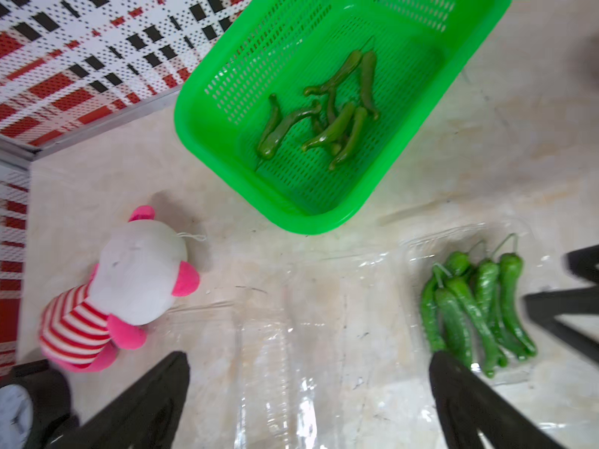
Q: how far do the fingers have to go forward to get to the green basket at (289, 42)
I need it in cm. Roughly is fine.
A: About 39 centimeters
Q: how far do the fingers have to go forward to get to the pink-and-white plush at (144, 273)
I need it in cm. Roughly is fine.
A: About 17 centimeters
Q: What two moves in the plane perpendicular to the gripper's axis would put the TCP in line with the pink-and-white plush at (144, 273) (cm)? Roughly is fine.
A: 19 centimeters to the left; 9 centimeters down
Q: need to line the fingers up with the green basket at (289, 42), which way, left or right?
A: Left
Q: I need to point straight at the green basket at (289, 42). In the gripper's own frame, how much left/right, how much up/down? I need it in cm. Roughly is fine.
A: 2 centimeters to the left; 14 centimeters up
